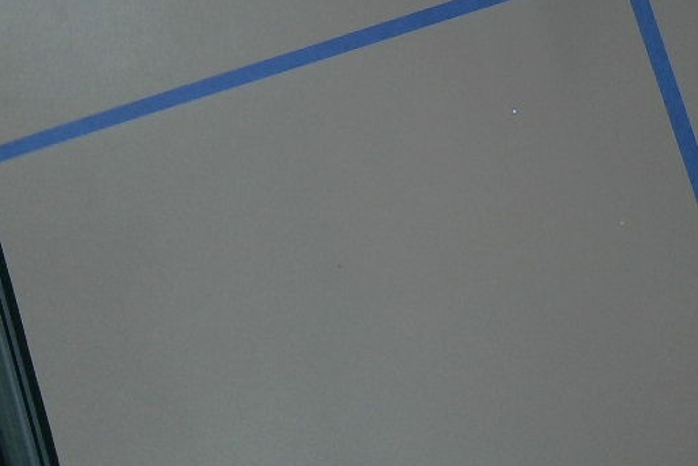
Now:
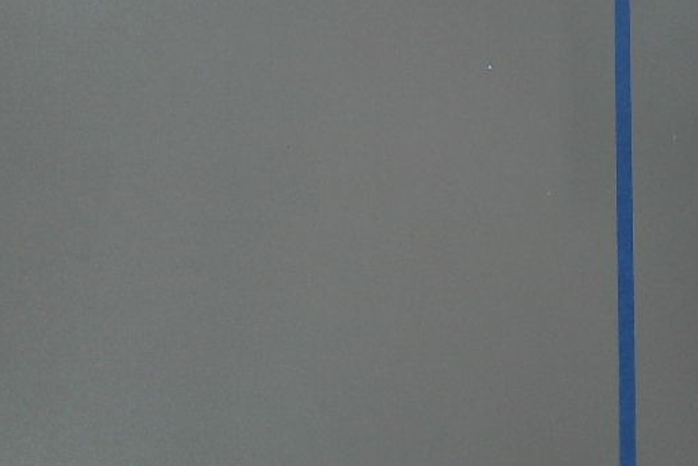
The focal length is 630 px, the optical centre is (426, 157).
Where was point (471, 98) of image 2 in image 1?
[507, 151]
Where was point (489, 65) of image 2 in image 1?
[513, 109]
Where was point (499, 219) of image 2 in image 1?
[578, 268]
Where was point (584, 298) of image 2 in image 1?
[697, 320]
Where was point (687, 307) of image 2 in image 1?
out of view
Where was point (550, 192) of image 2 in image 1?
[624, 221]
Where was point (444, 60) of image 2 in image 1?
[464, 121]
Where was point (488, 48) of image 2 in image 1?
[505, 91]
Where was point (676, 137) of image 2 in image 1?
out of view
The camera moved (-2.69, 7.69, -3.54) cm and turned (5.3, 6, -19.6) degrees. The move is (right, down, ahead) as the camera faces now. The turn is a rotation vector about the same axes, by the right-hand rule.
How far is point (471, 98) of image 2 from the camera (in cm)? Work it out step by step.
Match in image 1: (507, 151)
Lens distortion: small
Without the rotation = (507, 151) rotated by (-5.3, -6, 19.6) degrees = (430, 224)
Parallax in y = 224 - 98 = 126 px
Pixels from centre = 224 - 157 = 67 px
Depth = (focal length · move down - pixels from centre · move ahead) / parallax = (630 · 7.69 - 67 · (-3.54)) / 126 = (4844.7 - (-237.18)) / 126 = 5081.88 / 126 = 40.3 cm
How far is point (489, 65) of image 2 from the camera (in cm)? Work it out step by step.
Match in image 1: (513, 109)
Lens distortion: small
Without the rotation = (513, 109) rotated by (-5.3, -6, 19.6) degrees = (449, 187)
Parallax in y = 187 - 65 = 122 px
Pixels from centre = 187 - 157 = 30 px
Depth = (focal length · move down - pixels from centre · move ahead) / parallax = (630 · 7.69 - 30 · (-3.54)) / 122 = (4844.7 - (-106.2)) / 122 = 4950.9 / 122 = 40.6 cm
